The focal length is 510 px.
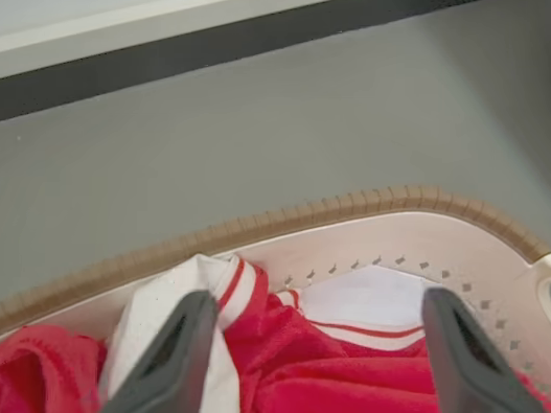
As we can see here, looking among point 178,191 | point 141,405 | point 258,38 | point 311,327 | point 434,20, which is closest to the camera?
point 141,405

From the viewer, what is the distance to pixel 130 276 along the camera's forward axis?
218mm

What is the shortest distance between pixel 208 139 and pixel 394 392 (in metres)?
0.297

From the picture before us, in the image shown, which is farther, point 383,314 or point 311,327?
point 383,314

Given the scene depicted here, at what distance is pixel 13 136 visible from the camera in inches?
17.11

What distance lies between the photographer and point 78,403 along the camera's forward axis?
0.179 meters

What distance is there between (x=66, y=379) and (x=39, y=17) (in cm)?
30.8

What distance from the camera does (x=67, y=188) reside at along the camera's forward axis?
412mm

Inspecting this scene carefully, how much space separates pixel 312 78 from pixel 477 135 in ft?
0.540

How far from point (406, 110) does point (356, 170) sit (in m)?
0.092

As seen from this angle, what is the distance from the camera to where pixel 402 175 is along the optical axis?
44.4 centimetres

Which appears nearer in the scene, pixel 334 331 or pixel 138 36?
pixel 334 331

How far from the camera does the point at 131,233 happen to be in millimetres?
394

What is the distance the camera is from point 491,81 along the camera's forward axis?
51.6 cm

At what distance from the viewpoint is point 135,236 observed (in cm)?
39.2

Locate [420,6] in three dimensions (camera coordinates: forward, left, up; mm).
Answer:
(549, -153, 209)

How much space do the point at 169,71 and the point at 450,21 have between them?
30.3 cm

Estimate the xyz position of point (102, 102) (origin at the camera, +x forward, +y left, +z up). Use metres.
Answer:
(0.461, 0.147, 0.088)

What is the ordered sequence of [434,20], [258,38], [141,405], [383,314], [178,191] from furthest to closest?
[434,20]
[258,38]
[178,191]
[383,314]
[141,405]

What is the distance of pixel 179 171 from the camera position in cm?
42.9

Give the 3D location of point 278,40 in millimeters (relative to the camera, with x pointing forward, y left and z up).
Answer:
(504, -4, 157)

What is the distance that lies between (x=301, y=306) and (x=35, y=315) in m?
0.134

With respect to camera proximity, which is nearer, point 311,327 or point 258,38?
point 311,327
